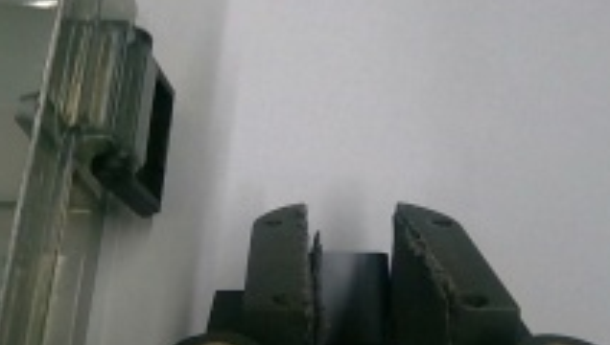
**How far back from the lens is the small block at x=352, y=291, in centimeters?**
Close to 9 cm.

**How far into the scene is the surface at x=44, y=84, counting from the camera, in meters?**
The depth is 0.09 m.

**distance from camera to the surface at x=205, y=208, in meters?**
0.13 m or so.

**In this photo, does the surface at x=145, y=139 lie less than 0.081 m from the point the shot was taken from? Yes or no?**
No.

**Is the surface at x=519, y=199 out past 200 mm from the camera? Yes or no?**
No.

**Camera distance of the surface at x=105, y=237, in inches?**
It's 5 in away.

